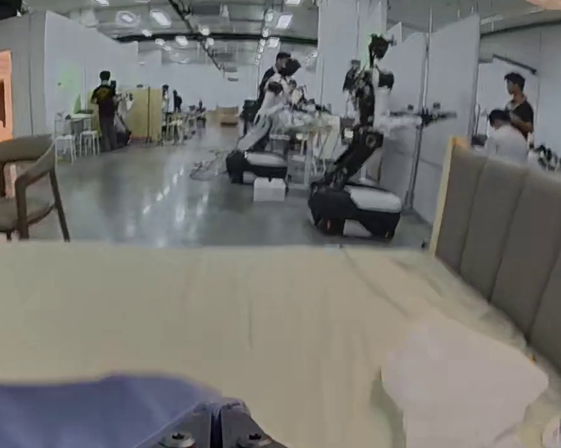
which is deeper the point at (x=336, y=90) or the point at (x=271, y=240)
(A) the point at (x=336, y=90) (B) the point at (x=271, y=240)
A
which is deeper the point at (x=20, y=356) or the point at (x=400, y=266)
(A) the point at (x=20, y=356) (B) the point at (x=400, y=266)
B
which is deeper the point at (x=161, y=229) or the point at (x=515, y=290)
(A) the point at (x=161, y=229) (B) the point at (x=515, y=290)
A
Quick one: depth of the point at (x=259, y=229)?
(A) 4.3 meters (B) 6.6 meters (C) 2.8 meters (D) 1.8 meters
C
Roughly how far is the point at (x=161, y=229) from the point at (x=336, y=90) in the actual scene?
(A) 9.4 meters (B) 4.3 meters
B
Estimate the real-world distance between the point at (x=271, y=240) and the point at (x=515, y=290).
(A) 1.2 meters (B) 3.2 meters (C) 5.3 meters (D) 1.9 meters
D
